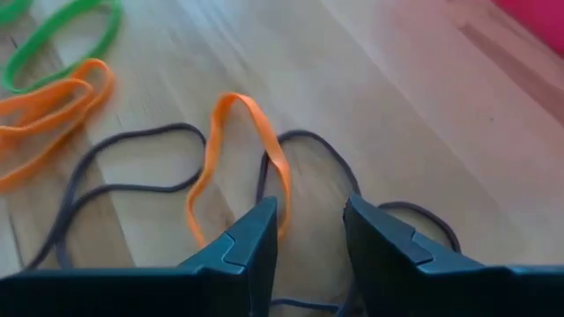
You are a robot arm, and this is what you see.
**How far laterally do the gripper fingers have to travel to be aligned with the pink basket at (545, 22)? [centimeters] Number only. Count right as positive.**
10.1

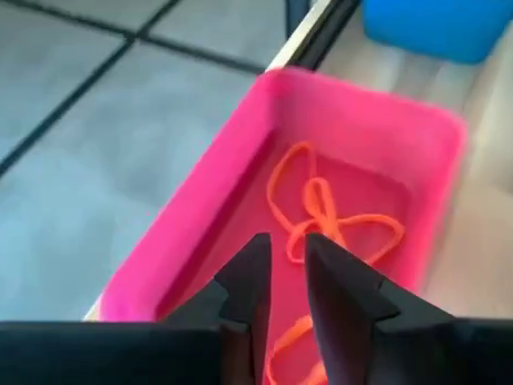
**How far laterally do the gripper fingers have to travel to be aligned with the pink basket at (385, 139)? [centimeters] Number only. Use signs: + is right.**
7.2

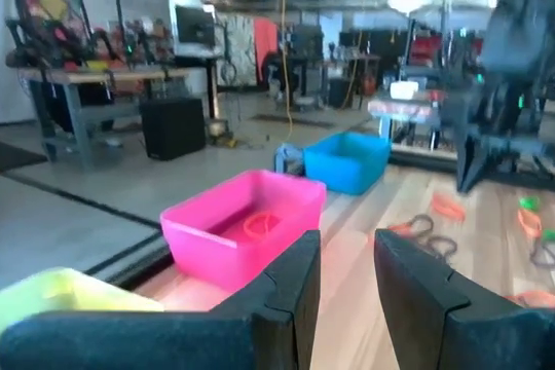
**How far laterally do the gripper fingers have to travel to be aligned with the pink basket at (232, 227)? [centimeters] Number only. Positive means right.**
-13.4

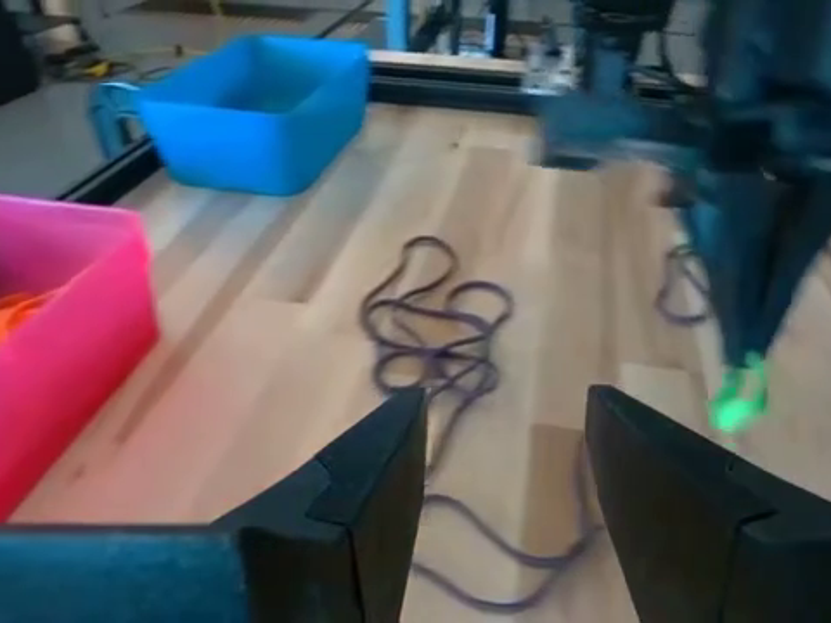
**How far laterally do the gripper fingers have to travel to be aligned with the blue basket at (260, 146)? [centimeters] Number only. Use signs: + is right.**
-15.3

